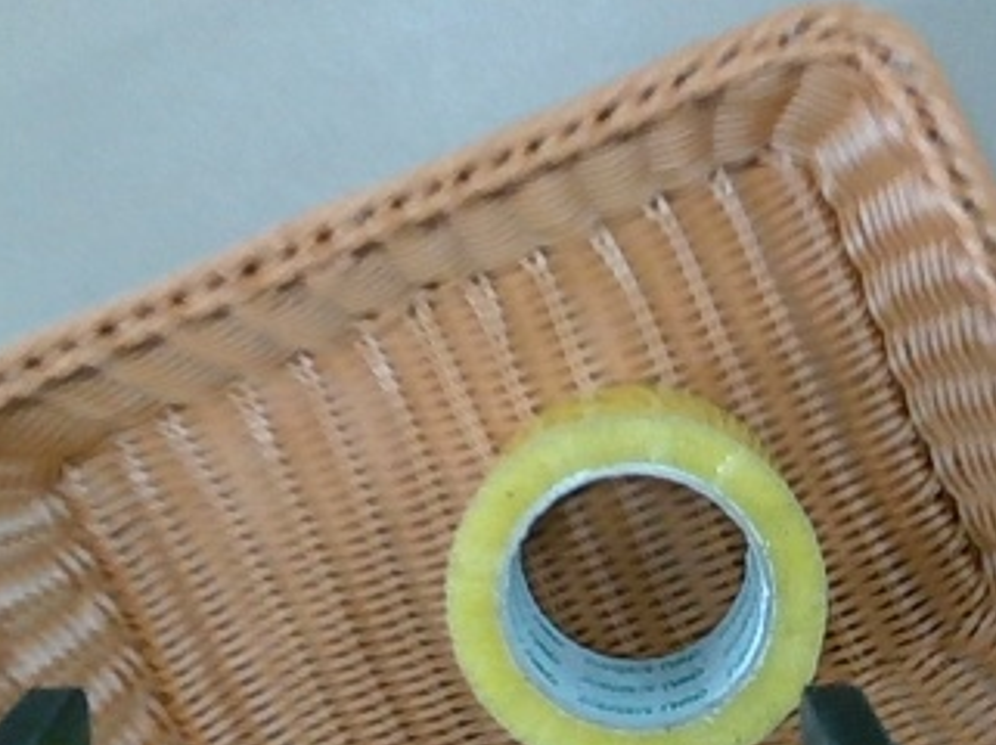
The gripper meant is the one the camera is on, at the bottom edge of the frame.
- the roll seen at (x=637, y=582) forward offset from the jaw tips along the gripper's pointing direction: 0.236 m
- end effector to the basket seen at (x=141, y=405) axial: 0.229 m
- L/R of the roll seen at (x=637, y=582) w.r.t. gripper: right
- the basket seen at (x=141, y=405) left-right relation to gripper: left
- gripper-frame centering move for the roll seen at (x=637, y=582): right by 0.048 m and down by 0.068 m
